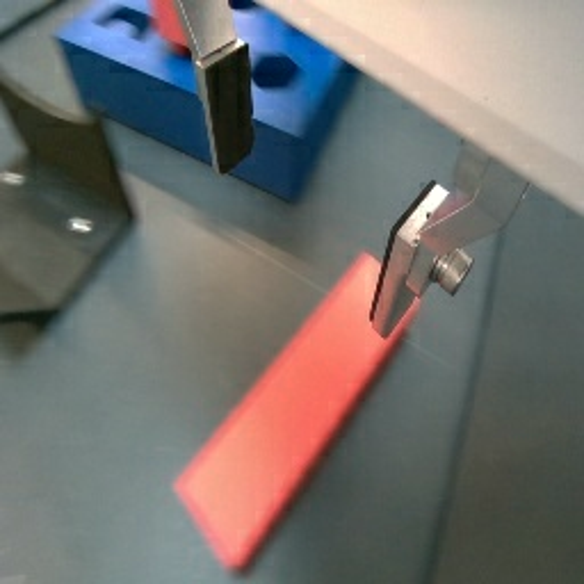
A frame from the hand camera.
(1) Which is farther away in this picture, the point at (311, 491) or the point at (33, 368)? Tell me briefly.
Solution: The point at (33, 368) is farther.
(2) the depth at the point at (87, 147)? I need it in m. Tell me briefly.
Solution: Somewhere near 0.236 m.
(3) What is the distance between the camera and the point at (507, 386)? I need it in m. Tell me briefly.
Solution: It's 0.194 m away.
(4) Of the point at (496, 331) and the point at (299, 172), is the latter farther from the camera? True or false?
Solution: True.
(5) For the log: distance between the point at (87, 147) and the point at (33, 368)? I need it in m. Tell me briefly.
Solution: ~0.112 m
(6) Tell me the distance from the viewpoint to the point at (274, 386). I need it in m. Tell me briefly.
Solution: Close to 0.189 m.
